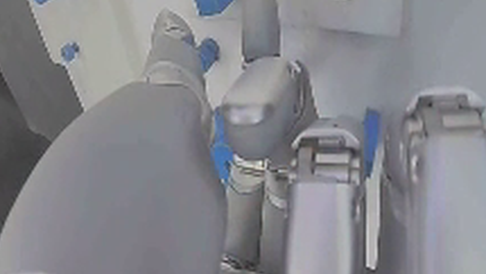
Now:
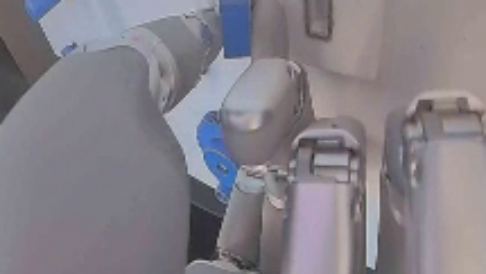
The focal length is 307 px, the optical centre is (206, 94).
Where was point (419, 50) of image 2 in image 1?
[439, 4]
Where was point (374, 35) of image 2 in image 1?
out of view
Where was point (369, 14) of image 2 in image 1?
out of view
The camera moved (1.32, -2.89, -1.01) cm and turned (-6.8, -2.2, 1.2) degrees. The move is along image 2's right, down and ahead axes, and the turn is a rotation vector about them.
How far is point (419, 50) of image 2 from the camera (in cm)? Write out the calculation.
In image 1: (439, 4)
Lens distortion: too large to triangulate
Depth: about 10.3 cm
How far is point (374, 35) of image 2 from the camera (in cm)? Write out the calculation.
In image 1: out of view, so can't triangulate
Depth: about 10.5 cm
